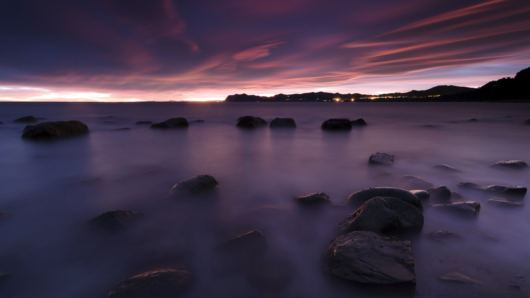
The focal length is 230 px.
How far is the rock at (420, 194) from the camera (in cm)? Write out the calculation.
Edge pixels: (409, 191), (429, 193)
Actual size ≈ 33.7 cm
Size in pixels = √((429 − 409)² + (193 − 191)²) = 20 px
Distance from the camera = focal length × actual size ÷ size in pixels = 230 × 33.7 ÷ 20 = 387.6 cm
